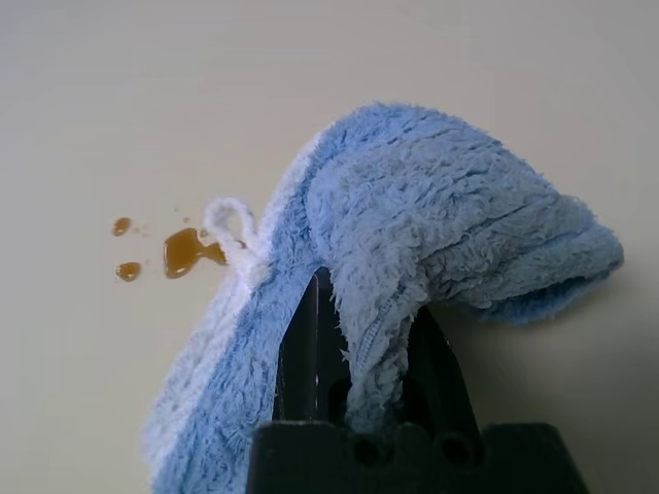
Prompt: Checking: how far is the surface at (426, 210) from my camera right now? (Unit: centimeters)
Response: About 9.7 cm.

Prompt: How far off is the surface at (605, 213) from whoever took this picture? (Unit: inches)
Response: About 5.6 in.

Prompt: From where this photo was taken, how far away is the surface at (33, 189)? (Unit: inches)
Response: About 11.5 in.

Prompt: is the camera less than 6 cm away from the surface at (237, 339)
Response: No.

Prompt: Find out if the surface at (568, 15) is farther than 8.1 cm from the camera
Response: Yes.

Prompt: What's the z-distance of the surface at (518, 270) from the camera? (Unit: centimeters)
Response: About 10.6 cm.

